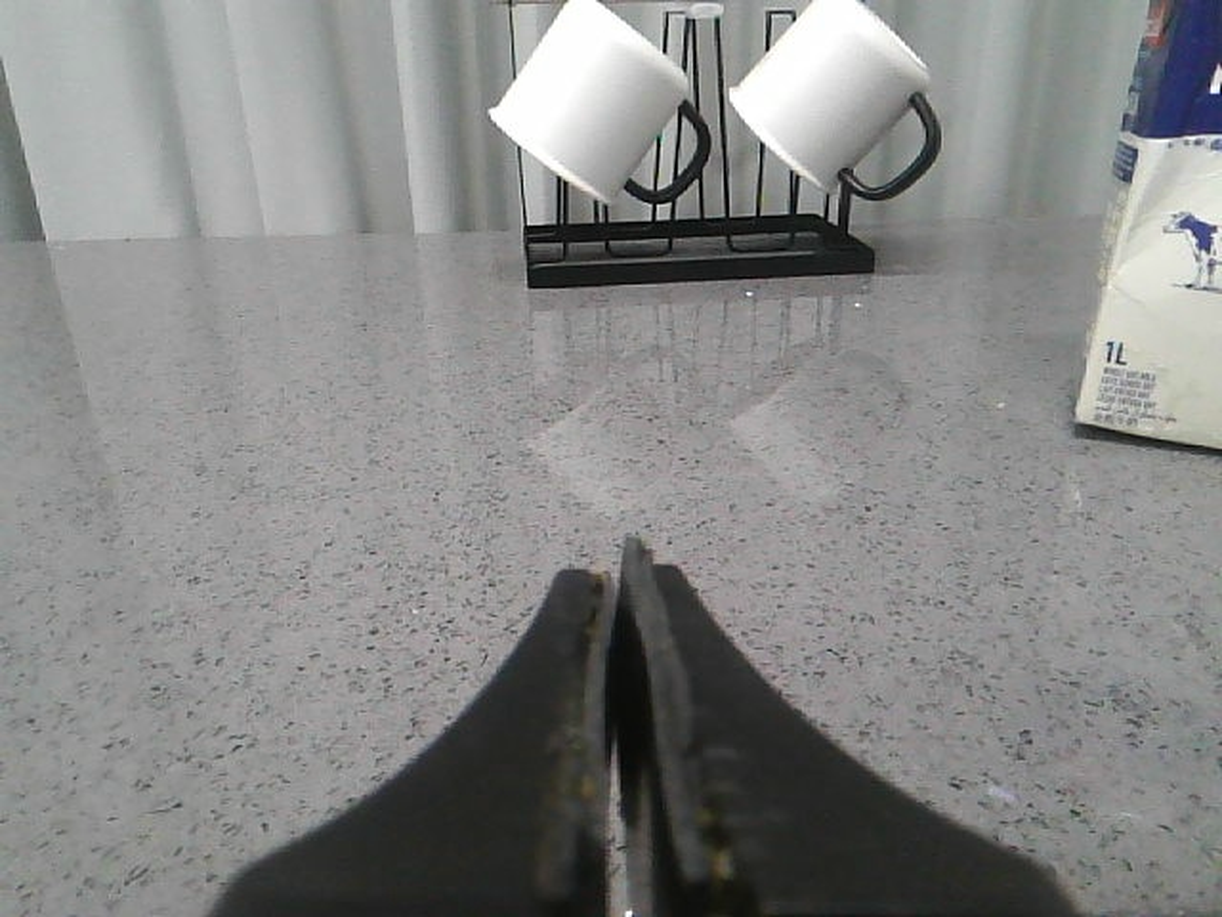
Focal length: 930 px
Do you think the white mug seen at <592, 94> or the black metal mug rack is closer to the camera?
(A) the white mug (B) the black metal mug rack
A
